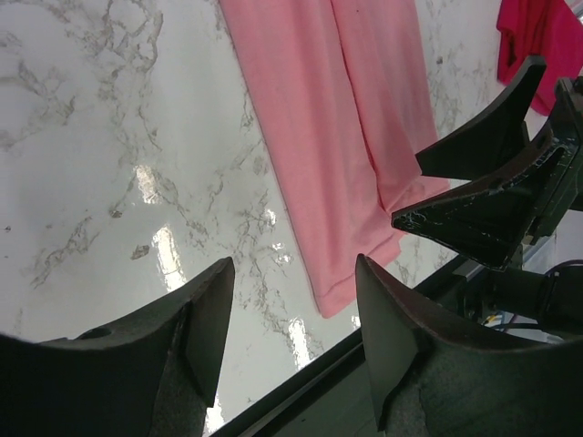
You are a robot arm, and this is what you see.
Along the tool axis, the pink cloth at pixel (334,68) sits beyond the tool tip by 18.1cm.
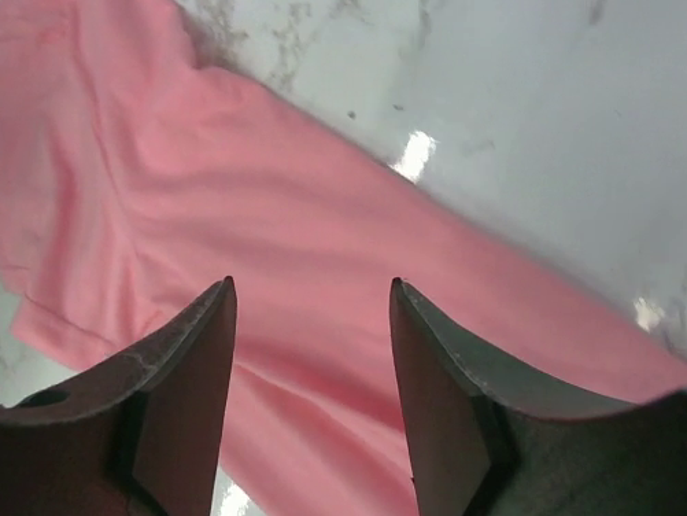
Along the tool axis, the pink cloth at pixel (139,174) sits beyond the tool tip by 12.4cm.
